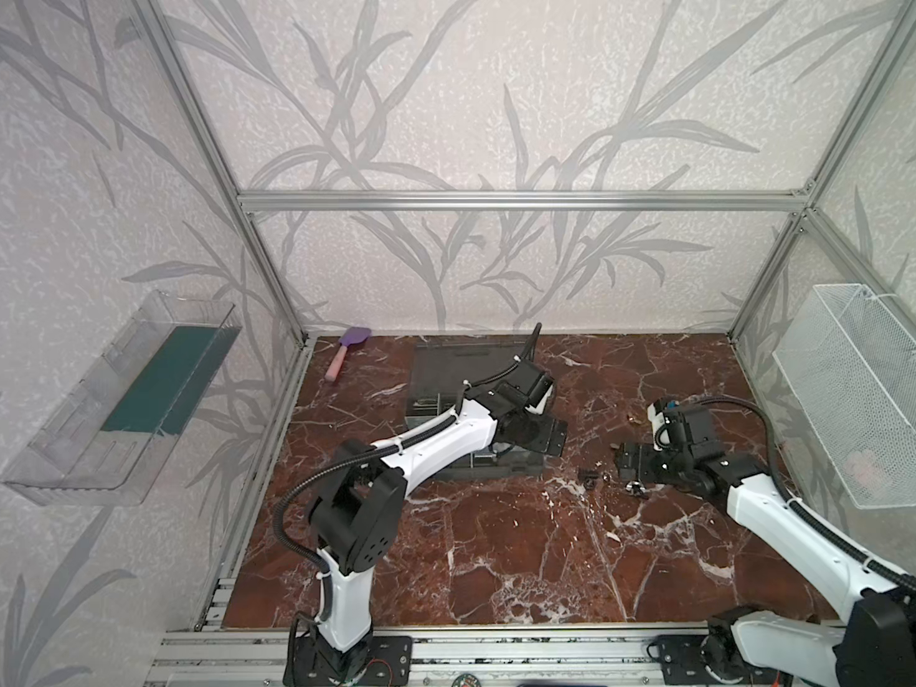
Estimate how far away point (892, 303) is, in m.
0.773
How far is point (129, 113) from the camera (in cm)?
71.3
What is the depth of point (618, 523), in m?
0.911
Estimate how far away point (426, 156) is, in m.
0.916
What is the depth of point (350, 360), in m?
1.184
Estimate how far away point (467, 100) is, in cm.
84.2
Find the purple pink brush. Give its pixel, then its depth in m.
(355, 334), 1.255 m
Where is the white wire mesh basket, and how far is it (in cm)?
(881, 442), 78.7 cm
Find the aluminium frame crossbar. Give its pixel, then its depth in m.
(758, 202), 0.965 m
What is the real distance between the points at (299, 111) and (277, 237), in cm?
29.5
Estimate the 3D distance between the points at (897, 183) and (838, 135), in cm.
15.8
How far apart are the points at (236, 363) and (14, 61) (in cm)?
57.6
